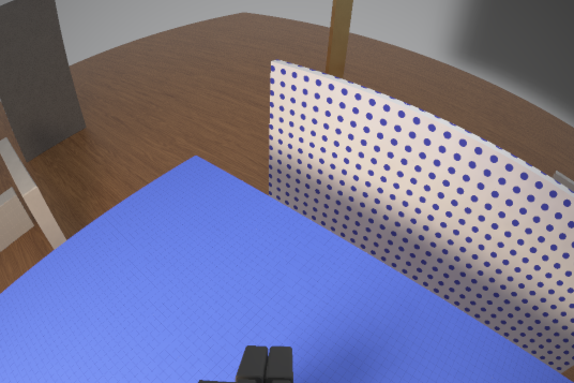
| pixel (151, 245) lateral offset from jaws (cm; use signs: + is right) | -18 |
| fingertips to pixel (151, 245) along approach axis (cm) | 30 |
